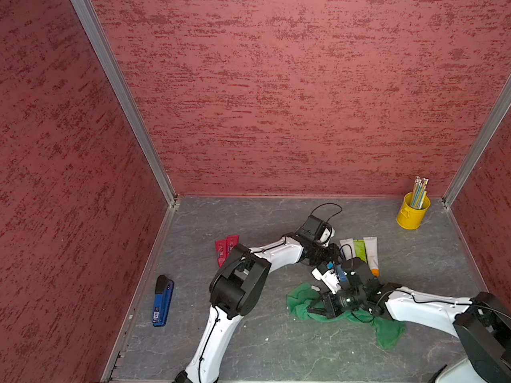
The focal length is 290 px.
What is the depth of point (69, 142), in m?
0.711
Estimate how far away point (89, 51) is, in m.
0.784
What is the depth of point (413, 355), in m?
0.838
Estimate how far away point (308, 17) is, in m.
0.752
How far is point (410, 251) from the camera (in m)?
1.072
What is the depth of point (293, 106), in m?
0.942
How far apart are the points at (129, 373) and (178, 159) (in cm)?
73.9
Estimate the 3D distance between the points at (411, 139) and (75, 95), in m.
1.015
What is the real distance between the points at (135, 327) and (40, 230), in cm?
40.3
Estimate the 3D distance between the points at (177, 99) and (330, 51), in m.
0.502
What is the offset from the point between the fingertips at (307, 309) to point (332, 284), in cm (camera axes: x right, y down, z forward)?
6.7, -7.9, -4.0
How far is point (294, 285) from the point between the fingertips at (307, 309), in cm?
14.8
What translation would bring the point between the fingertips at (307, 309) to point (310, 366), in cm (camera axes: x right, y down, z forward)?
0.8, 15.5, -2.5
